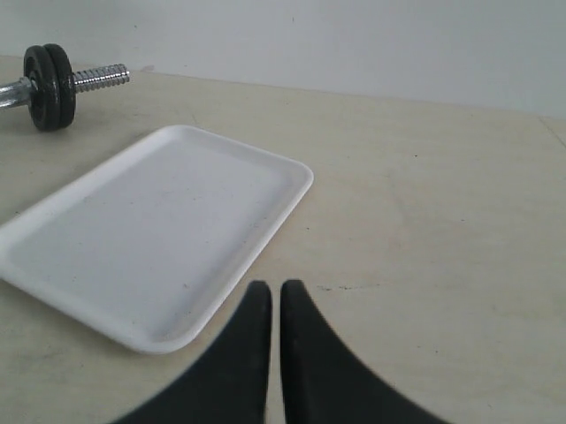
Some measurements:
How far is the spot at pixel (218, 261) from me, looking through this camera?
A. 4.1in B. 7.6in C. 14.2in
C.
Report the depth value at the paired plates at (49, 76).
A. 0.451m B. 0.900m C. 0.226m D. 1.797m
A.
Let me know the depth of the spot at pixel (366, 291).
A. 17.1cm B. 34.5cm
B.
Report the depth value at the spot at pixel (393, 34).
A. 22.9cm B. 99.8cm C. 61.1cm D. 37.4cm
C.
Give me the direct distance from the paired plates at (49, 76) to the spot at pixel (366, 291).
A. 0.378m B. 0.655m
A.
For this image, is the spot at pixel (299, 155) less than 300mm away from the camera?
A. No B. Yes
A.
